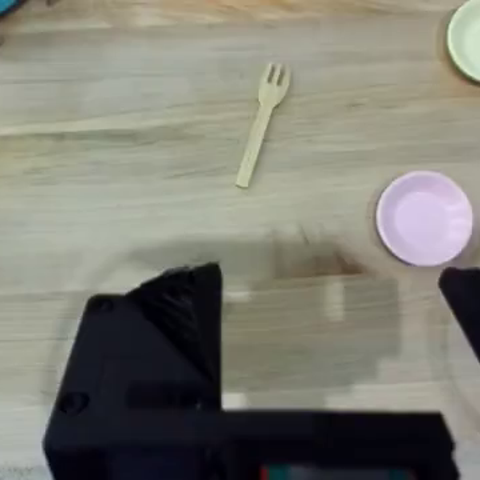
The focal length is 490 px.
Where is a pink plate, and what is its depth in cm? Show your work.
Location: (426, 216)
Opposite edges: (375, 218), (472, 218)
Size in the image = 472 − 375 = 97 px
Actual size ≈ 8.2 cm
Distance from the camera = focal length × actual size / size in the image = 490 × 8.2 / 97 = 41.4 cm
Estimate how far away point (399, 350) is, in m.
0.401
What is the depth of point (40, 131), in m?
0.418
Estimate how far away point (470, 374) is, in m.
0.399
